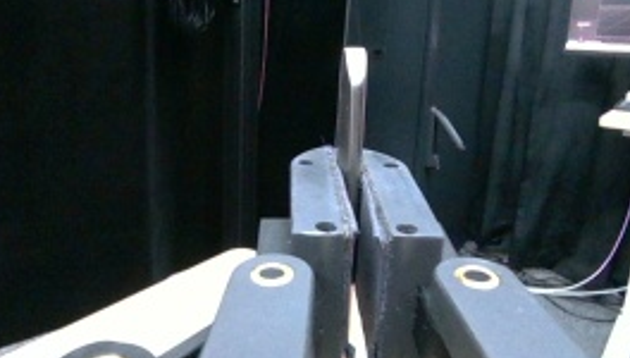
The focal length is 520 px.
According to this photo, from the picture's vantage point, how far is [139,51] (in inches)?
53.74

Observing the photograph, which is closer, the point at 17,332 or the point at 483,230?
the point at 17,332

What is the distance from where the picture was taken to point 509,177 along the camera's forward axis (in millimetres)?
2121

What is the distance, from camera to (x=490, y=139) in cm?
212.1

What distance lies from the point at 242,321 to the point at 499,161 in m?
2.202

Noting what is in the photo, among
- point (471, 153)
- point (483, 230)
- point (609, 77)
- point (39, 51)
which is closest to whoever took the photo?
point (39, 51)

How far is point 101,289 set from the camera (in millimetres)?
1421

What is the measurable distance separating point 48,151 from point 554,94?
1709 millimetres

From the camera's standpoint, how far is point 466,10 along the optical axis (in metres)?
1.729

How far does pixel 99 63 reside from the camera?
4.208 ft

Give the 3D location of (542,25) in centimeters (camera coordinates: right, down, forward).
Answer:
(84.7, -57.3, 192.5)

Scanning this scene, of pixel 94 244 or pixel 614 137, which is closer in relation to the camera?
pixel 94 244

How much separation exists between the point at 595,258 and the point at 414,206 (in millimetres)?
2129

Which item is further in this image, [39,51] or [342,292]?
[39,51]

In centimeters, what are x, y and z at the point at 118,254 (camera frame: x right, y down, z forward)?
(-55.2, 21.0, 144.0)

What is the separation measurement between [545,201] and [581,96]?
41.6 centimetres

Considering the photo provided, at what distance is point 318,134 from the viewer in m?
1.562

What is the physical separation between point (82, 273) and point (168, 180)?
349mm

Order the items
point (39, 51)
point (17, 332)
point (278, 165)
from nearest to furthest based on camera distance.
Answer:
point (39, 51)
point (17, 332)
point (278, 165)

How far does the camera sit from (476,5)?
1.801 meters

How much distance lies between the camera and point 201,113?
62.01 inches

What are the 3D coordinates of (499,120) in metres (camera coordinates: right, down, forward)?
(0.740, -0.235, 2.088)

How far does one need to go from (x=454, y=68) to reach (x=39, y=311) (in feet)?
4.658
